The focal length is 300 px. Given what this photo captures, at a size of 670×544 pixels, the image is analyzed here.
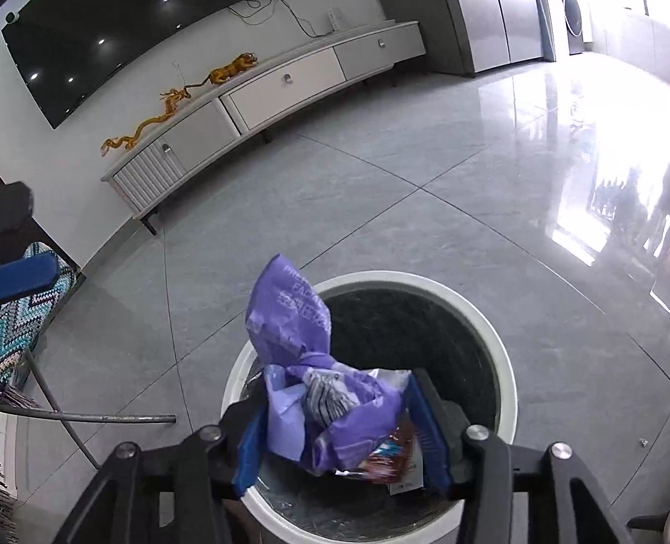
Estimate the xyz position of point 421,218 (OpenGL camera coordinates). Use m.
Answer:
(0.204, 0.129, -0.684)

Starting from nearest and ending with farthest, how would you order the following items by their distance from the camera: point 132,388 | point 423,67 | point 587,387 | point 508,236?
1. point 587,387
2. point 508,236
3. point 132,388
4. point 423,67

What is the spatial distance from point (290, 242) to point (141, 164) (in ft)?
2.872

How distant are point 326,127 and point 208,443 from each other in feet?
4.668

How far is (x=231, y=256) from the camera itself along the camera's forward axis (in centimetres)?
86.4

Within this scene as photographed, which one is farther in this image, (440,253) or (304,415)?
(440,253)

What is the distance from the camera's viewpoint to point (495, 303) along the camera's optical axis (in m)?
0.481

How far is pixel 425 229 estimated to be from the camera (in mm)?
657

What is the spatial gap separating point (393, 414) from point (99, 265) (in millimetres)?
1955

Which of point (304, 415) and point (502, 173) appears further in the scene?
point (502, 173)

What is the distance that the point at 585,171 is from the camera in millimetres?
600

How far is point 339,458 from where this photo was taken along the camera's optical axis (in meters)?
0.091

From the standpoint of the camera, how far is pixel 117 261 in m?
1.298

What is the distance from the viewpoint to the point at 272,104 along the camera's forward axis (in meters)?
1.231

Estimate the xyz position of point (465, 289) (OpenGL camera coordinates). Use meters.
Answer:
(0.243, -0.030, -0.523)

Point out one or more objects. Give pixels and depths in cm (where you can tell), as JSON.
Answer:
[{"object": "brown wrapper", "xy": [392, 457]}, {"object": "crumpled purple wrapper", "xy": [299, 359], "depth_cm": 11.8}, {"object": "white TV cabinet", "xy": [270, 95], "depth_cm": 119.9}, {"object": "table", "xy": [1, 335]}]

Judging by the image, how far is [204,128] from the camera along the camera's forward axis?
113.3 cm

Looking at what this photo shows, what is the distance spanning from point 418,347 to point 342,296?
9.9 centimetres
